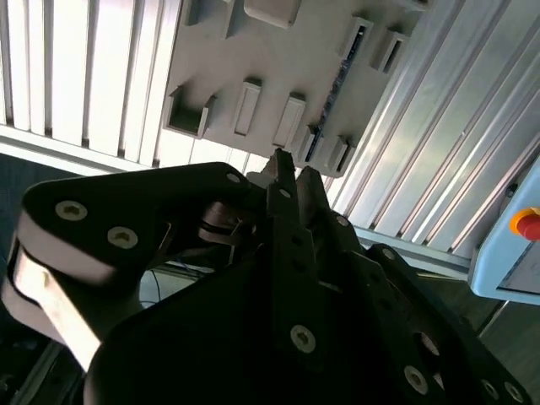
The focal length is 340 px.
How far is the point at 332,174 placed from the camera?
0.382 meters

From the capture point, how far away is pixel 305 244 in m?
0.096

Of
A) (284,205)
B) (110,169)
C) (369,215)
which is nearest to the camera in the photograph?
(284,205)

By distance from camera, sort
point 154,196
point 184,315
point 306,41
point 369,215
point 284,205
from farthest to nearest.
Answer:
point 369,215 > point 306,41 > point 284,205 > point 154,196 > point 184,315

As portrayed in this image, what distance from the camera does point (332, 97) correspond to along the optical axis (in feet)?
1.077

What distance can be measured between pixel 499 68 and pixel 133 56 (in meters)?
0.363

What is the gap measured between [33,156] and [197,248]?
1.198ft

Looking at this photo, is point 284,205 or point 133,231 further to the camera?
point 284,205

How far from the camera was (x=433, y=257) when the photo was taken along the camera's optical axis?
1.518ft

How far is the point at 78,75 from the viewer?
0.333 meters

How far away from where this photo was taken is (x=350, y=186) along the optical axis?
401 millimetres

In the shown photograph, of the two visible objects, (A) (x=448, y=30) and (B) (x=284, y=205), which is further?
(A) (x=448, y=30)

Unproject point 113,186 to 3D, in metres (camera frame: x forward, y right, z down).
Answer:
(0.089, -0.042, -0.004)

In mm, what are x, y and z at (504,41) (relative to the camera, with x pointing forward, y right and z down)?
(318, 226, -152)

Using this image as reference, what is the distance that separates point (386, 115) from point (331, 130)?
62mm

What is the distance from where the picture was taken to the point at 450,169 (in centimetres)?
38.6

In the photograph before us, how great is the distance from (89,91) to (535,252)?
0.545 m

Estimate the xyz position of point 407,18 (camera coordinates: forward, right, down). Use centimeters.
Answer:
(30.3, 12.7, -16.7)

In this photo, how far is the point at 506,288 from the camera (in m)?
0.431

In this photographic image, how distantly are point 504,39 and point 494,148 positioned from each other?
0.374 feet

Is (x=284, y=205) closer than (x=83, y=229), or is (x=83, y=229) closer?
(x=83, y=229)

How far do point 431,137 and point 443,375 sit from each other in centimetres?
32.6

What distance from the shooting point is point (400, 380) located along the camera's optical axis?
67 millimetres
